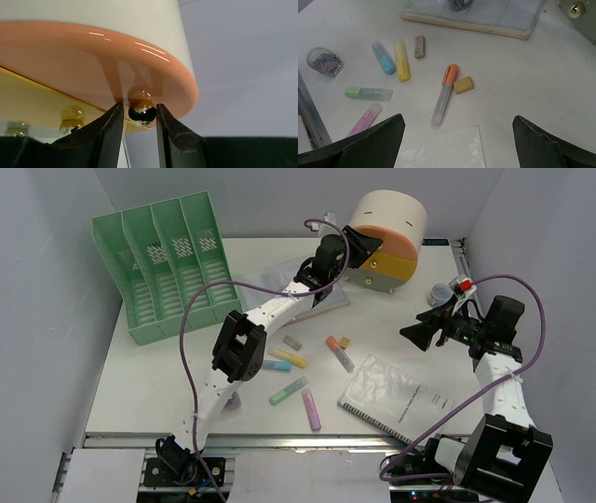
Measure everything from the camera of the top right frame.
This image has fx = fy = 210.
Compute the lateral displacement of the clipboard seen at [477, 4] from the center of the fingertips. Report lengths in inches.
1.1 inches to the right

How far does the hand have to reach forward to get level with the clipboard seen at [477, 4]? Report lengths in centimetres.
36.3 centimetres

